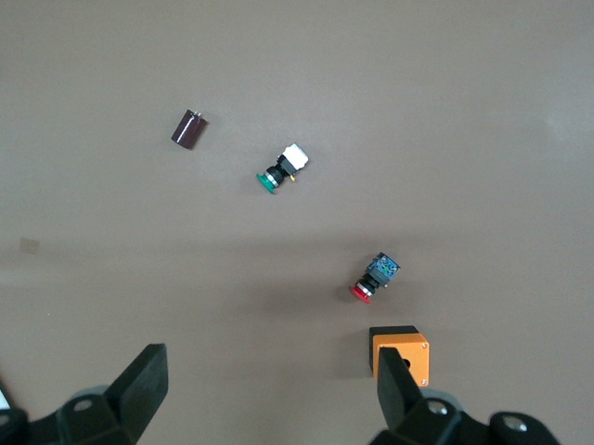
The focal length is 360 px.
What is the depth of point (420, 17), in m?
0.53
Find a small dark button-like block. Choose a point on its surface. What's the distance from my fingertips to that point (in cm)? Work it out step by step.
Where the fingertips would meet: at (275, 354), depth ≈ 16.4 cm
Small dark button-like block: at (192, 124), depth ≈ 52.4 cm
Forward = object depth − fingertip depth = 52.4 − 16.4 = 36.0 cm
Right of the fingertips ≈ -14.6 cm
Down from the fingertips ≈ -20.5 cm
Total distance = √(forward² + right² + down²) = √(36.0² + (-14.6)² + (-20.5)²) = 43.9 cm
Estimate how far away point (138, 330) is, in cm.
58.9
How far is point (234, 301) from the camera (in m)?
0.58
